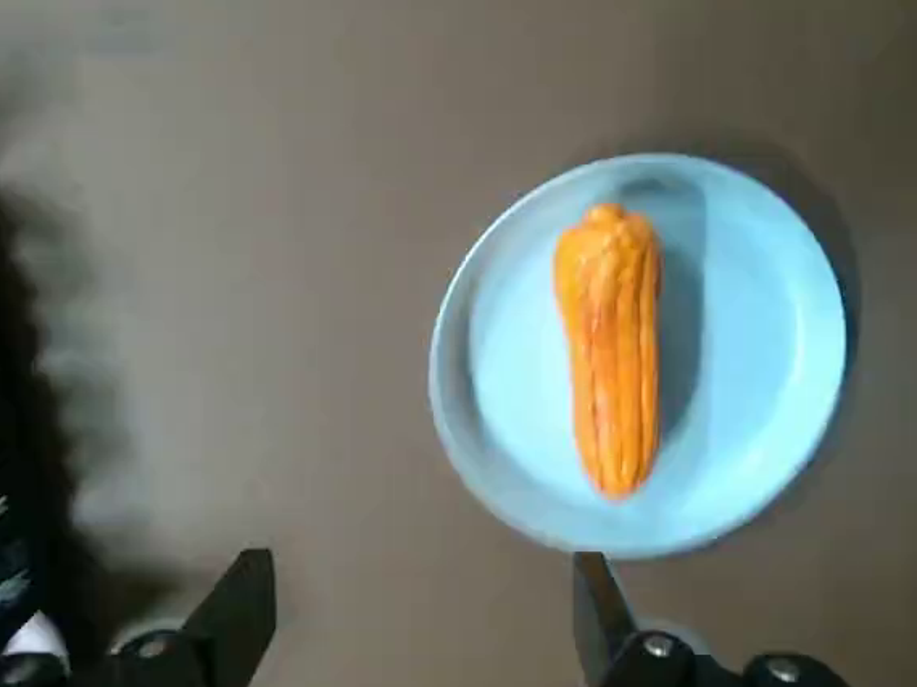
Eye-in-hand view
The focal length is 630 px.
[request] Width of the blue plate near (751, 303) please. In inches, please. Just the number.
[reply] 7.5
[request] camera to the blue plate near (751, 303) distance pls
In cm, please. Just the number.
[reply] 28.7
